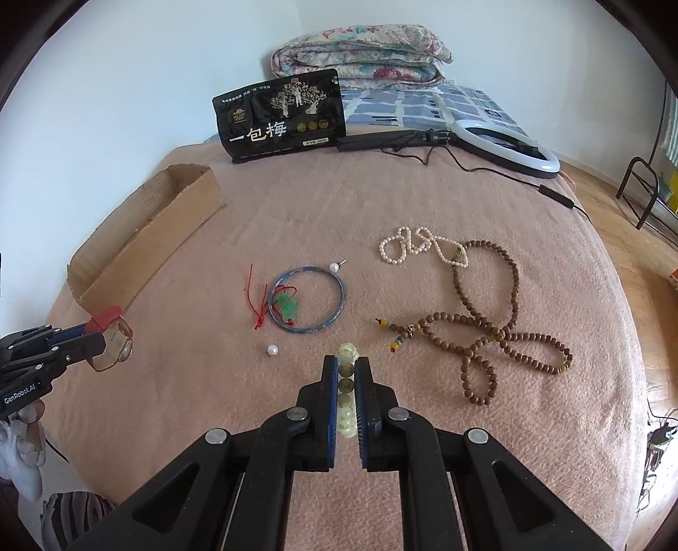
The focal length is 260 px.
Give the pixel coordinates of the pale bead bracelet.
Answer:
[345,382]

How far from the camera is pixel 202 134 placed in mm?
654

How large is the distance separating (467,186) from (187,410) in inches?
16.94

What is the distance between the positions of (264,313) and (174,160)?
0.607 meters

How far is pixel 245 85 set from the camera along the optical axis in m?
0.746

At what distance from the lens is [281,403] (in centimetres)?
18.1

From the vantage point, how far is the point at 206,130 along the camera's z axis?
662mm

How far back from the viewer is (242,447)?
6.6 cm

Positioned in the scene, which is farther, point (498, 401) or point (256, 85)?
point (256, 85)

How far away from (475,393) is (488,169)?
367 mm

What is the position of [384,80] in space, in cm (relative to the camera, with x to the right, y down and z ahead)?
(17.8, -88.2, 80.0)

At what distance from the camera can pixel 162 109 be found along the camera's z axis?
0.467 m

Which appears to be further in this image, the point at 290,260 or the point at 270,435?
the point at 290,260

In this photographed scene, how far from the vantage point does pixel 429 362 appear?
0.189 metres

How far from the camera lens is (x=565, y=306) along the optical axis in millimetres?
195

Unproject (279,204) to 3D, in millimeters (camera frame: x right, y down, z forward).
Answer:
(-83, -119, 329)

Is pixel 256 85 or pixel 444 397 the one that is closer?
pixel 444 397

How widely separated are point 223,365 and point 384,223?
0.222 meters

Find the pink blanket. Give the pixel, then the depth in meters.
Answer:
(424, 204), 0.301 meters
